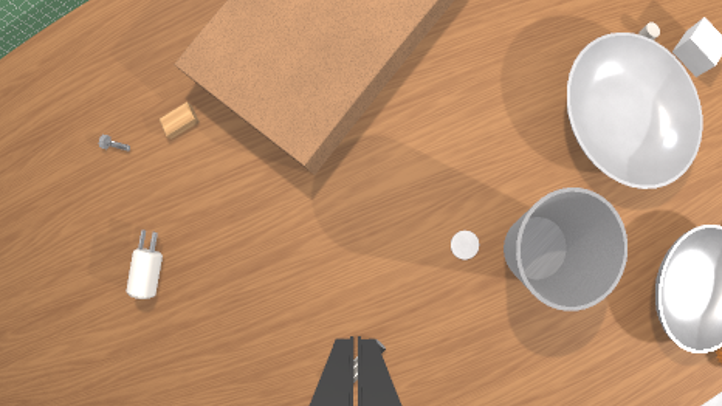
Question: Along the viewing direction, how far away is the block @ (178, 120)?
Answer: 0.426 metres

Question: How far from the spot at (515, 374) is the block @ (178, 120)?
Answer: 0.390 metres

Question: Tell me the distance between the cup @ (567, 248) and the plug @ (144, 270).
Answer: 0.379 metres

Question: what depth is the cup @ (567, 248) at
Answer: 0.402 metres

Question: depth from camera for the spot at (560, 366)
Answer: 0.400 metres

